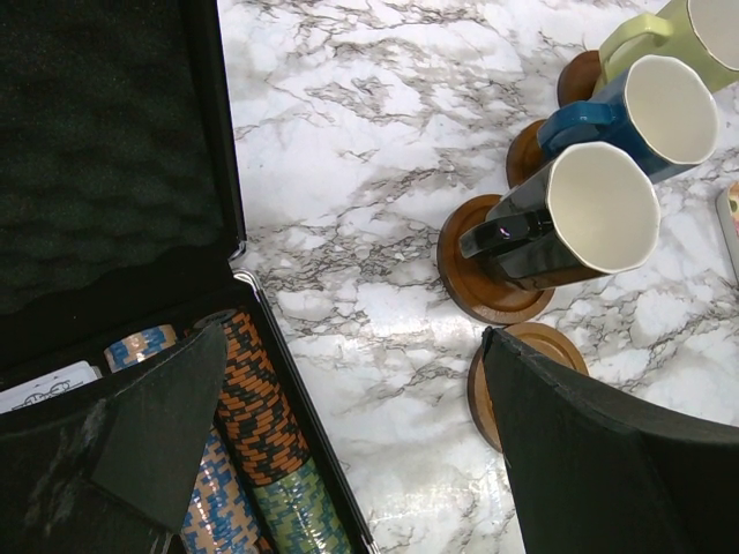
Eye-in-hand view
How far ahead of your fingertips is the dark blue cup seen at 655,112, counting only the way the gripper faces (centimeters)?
20.9 centimeters
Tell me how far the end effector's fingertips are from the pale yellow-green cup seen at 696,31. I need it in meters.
0.368 meters
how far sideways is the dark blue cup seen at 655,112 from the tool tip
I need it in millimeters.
right 203 millimeters
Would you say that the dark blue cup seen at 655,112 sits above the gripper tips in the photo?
yes
